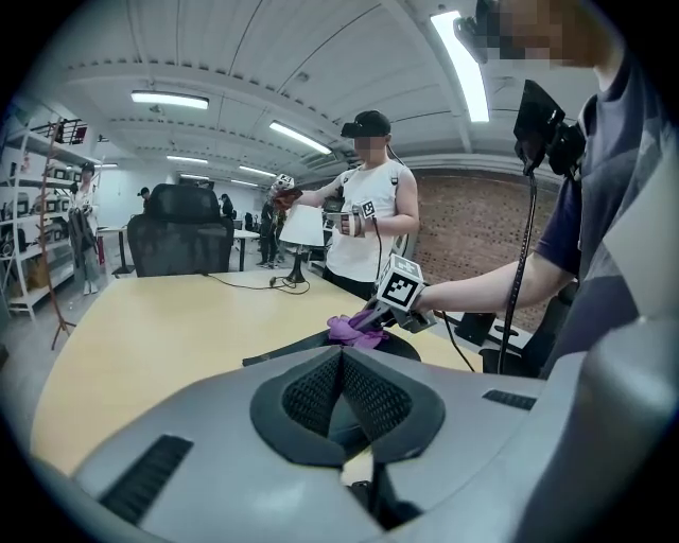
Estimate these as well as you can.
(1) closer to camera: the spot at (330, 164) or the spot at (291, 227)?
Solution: The spot at (291, 227).
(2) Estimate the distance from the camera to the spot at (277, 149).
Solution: 339.5 cm.
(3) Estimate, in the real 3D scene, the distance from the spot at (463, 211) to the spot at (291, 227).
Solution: 278.4 cm.
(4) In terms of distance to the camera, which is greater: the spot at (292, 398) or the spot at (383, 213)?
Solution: The spot at (383, 213).
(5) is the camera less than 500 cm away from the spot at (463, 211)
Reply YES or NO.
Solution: YES.
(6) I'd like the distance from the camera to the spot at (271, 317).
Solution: 45.5 cm.
